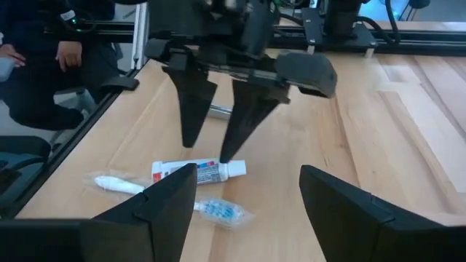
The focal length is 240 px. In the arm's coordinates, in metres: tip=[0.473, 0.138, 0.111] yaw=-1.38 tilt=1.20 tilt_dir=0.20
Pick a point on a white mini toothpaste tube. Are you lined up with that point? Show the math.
White mini toothpaste tube: at (215, 172)
Spot straight below the gripper: below the picture
Offset right in the picture ≈ -0.030 m
Offset up in the picture ≈ 0.082 m
Picture right, in the arm's axes = (cos(yaw), sin(yaw)) = (cos(-1.38), sin(-1.38)) = (0.190, -0.982)
Picture up, in the arm's axes = (-sin(yaw), cos(yaw)) = (0.982, 0.190)
Move = offset right × picture right + offset up × picture up = -0.030 × (0.190, -0.982) + 0.082 × (0.982, 0.190) = (0.075, 0.045) m
Target = tip + move = (0.473, 0.138) + (0.075, 0.045) = (0.548, 0.183) m
Length of the move = √(0.075² + 0.045²) = 0.087 m
Lined up (within 0.02 m)? 0.087 ≥ 0.02, so no
